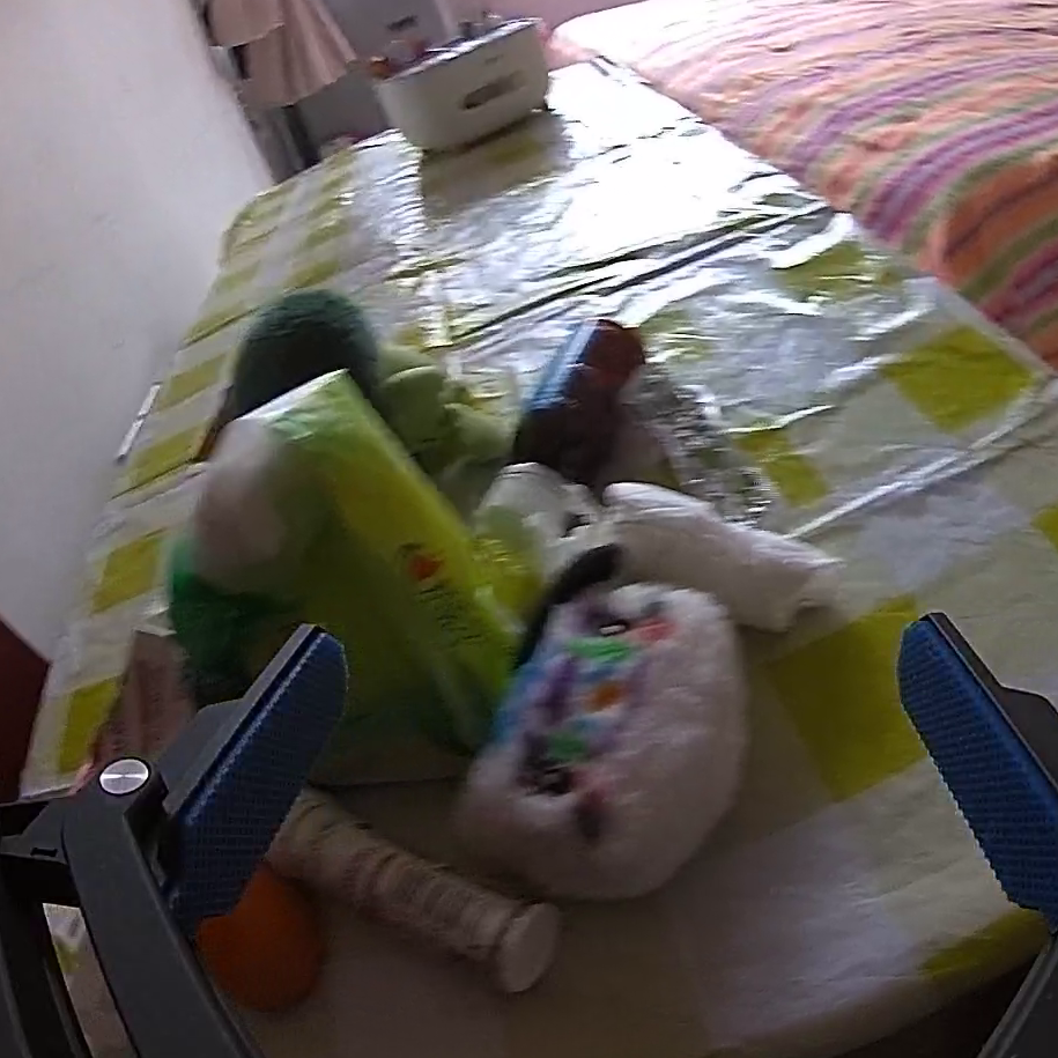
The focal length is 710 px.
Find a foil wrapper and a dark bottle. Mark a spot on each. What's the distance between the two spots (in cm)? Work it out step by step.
Foil wrapper: pixel (693, 439), depth: about 28.5 cm
Dark bottle: pixel (577, 393), depth: about 29.2 cm
Gap across the image: about 5.0 cm
Depth gap = 29.2 - 28.5 = 0.7 cm
Straight-line distance = sqrt(gap across the image^2 + depth gap^2) = sqrt(5.0^2 + 0.7^2) = 5.0 cm
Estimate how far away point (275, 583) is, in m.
0.18
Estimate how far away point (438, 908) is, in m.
0.15
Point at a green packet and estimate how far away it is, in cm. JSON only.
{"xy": [392, 532], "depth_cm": 18.9}
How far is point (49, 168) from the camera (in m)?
0.67
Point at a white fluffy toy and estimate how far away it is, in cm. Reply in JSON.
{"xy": [612, 752], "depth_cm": 16.0}
